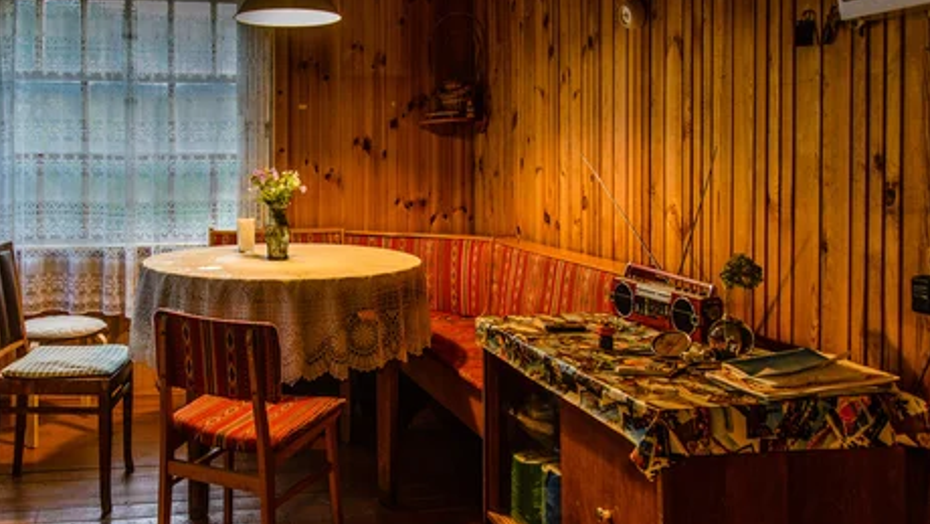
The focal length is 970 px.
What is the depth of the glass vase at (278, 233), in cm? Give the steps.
Edges: (277, 206), (277, 260)
Physical size ≈ 19.6 cm
Apparent size = 260 - 206 = 54 px
Depth = focal length * physical size / apparent size = 970 * 19.6 / 54 = 352.1 cm
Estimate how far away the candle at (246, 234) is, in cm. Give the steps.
Edges: (246, 218), (246, 254)
Physical size ≈ 14.0 cm
Apparent size = 254 - 218 = 36 px
Depth = focal length * physical size / apparent size = 970 * 14.0 / 36 = 377.2 cm
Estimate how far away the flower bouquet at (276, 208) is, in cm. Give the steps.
Edges: (263, 167), (284, 260)
Physical size ≈ 34.1 cm
Apparent size = sqrt((284 - 263)^2 + (260 - 167)^2) = 95 px
Depth = focal length * physical size / apparent size = 970 * 34.1 / 95 = 348.2 cm
